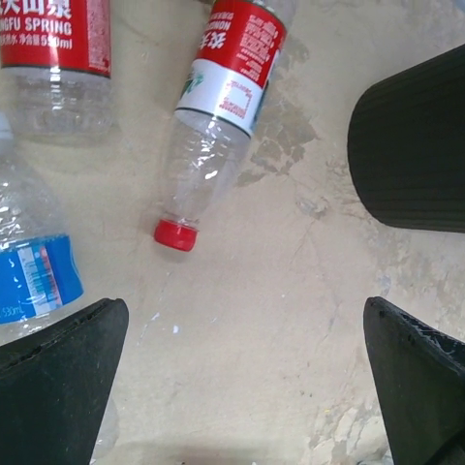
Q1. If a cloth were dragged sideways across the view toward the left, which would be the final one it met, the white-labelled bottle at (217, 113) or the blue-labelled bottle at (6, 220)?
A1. the blue-labelled bottle

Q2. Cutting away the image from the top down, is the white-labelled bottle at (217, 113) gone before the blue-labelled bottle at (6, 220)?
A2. yes

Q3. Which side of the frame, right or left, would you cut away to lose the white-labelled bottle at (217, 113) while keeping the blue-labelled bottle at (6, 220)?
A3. right

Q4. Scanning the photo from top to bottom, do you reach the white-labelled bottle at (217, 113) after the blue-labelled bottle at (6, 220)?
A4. no

